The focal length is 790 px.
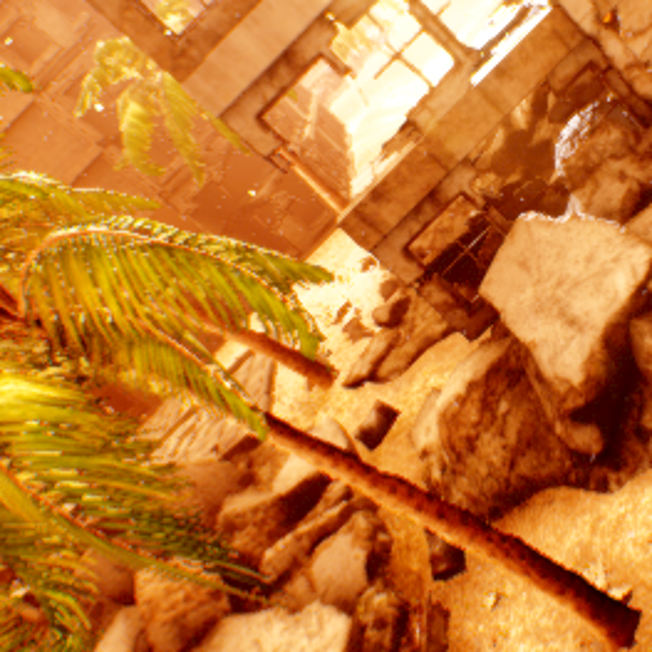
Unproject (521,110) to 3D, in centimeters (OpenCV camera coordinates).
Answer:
(447, -493, 1721)

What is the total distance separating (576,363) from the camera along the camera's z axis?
9788mm

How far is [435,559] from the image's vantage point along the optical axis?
1227cm

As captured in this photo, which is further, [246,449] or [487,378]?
[246,449]

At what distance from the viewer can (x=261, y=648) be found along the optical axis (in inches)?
521

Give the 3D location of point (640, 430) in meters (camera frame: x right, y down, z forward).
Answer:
(4.02, 1.34, 9.72)

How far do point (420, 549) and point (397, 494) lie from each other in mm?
5117

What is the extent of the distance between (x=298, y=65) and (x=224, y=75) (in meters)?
1.05

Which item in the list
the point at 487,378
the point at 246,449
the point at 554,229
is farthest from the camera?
the point at 246,449

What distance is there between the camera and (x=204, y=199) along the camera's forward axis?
39.2 m

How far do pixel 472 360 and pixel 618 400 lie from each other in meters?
3.54

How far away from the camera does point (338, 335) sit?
22.5m

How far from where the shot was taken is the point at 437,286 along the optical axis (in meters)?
13.0

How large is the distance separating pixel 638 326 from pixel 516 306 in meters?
1.91

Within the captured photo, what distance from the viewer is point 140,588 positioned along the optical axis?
1471cm

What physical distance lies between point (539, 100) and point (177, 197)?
2172cm

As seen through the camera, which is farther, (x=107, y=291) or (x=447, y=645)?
(x=447, y=645)

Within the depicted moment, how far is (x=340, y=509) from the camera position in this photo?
14.6m

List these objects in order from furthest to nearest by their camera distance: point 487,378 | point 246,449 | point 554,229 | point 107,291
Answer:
1. point 246,449
2. point 487,378
3. point 554,229
4. point 107,291

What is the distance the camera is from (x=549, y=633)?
9.64m

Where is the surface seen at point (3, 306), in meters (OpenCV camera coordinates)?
(-2.91, -0.26, 8.41)

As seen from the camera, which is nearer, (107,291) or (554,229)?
(107,291)

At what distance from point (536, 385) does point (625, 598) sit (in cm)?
337
